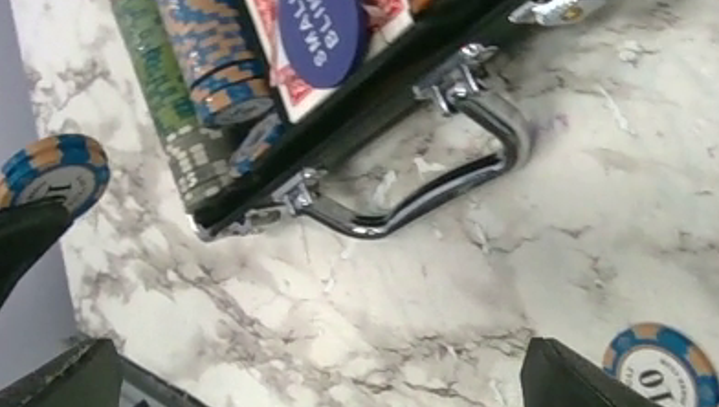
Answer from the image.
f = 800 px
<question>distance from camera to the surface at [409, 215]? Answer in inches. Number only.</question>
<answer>12.4</answer>
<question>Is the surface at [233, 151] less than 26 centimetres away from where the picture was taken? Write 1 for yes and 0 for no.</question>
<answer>0</answer>
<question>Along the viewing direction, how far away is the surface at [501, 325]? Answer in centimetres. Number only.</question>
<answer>30.0</answer>
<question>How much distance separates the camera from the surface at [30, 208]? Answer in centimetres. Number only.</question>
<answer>25.9</answer>
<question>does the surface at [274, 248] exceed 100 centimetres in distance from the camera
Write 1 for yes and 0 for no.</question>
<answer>0</answer>
